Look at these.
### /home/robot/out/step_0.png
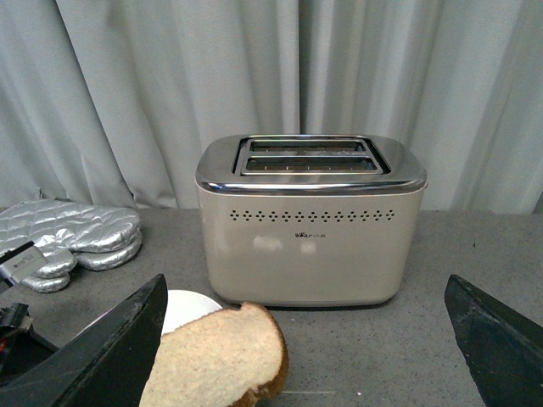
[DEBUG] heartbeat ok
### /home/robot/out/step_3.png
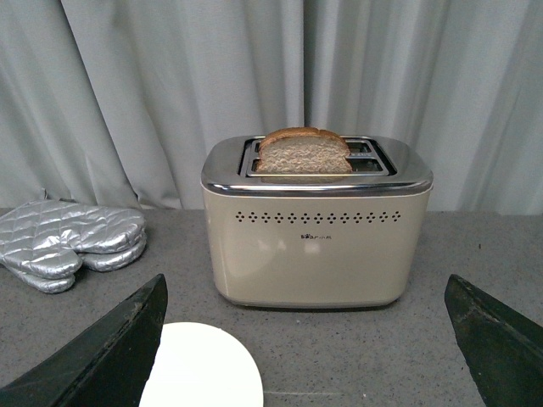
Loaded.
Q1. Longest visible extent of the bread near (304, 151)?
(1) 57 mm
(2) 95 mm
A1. (2) 95 mm

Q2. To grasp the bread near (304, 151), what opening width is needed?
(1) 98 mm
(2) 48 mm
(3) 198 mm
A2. (2) 48 mm

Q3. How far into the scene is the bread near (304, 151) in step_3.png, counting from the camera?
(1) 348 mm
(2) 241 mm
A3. (1) 348 mm

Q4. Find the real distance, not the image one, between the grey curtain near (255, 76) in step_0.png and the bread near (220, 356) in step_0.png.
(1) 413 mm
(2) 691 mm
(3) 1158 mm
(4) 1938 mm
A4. (1) 413 mm

